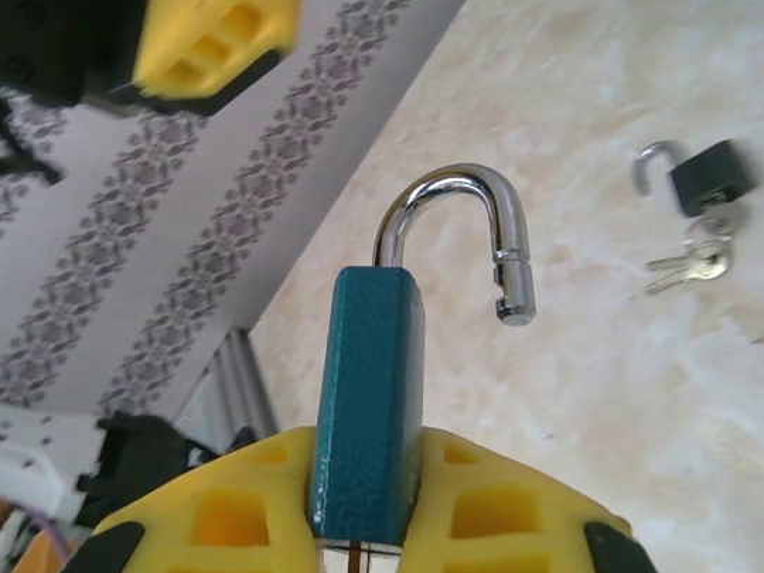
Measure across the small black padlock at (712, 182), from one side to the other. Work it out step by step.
Actual size ≈ 2.7 cm
Edges: (699, 155), (723, 203)
Apparent size = sqrt((723 - 699)^2 + (203 - 155)^2) = 54 px
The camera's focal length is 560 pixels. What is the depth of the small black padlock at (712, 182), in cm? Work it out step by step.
Depth = focal length * actual size / apparent size = 560 * 2.7 / 54 = 28.0 cm
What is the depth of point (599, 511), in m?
0.066
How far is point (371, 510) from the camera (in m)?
0.069
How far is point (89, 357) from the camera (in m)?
0.729
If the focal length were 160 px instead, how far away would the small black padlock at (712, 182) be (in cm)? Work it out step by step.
Depth = focal length * actual size / apparent size = 160 * 2.7 / 54 = 8.0 cm
